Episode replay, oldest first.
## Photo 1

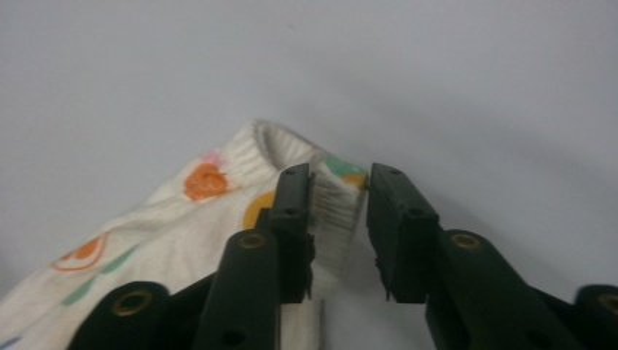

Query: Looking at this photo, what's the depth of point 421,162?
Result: It's 149 millimetres away.
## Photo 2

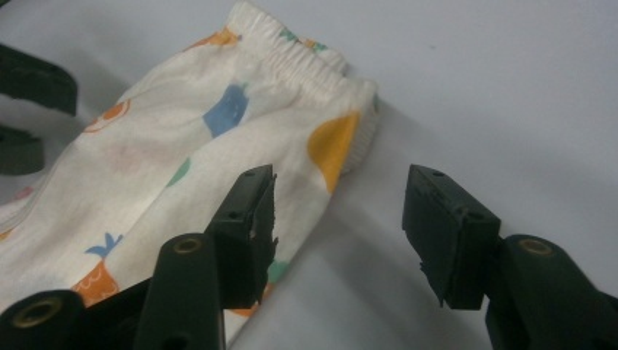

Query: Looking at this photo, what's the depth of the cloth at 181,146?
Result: Maybe 136 millimetres.
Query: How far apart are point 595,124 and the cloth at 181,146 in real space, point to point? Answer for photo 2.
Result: Looks like 173 millimetres.
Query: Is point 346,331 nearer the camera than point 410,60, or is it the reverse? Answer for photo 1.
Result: Point 346,331.
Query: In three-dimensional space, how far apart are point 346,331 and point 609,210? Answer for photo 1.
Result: Estimated: 119 millimetres.
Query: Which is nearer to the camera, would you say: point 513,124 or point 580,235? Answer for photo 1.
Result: Point 580,235 is nearer.
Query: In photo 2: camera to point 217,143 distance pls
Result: About 121 millimetres.
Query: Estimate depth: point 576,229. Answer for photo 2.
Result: Close to 116 millimetres.
